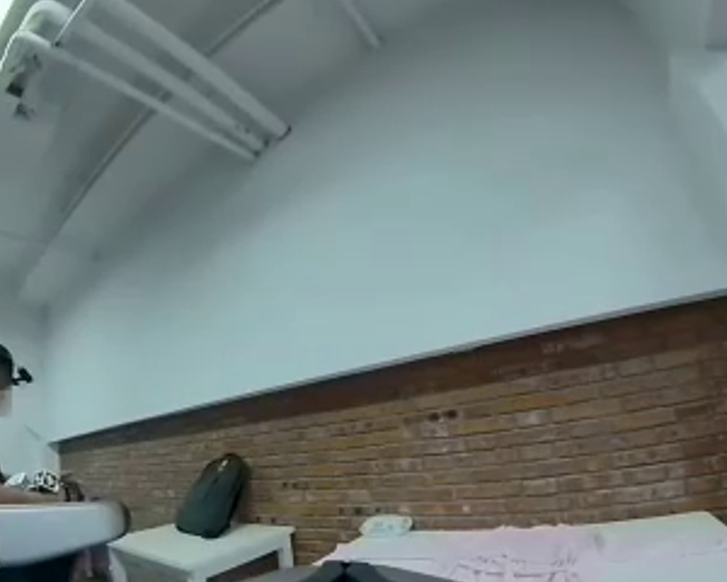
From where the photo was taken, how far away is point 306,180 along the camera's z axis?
1.769 m

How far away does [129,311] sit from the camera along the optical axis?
226.1 cm

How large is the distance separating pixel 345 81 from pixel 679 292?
1713 mm

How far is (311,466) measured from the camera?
146.5 centimetres

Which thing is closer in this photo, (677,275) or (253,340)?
(677,275)

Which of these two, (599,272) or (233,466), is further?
(233,466)

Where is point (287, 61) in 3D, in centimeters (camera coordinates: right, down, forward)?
(-38.3, -123.6, 188.1)

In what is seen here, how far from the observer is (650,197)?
108.6cm

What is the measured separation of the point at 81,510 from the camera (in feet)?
0.466

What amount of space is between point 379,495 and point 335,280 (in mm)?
907

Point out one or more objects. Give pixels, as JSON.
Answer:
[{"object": "pink cloth", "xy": [531, 556]}]

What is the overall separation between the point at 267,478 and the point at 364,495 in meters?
0.530

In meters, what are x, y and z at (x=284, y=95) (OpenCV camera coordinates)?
(-0.423, -1.112, 2.022)

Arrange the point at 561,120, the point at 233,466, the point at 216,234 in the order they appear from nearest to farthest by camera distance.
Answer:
the point at 561,120, the point at 233,466, the point at 216,234

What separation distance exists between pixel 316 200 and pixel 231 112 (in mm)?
747

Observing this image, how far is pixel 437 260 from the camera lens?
1366mm

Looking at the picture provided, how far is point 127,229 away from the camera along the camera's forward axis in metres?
2.520

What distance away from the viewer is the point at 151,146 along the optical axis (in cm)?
220.7
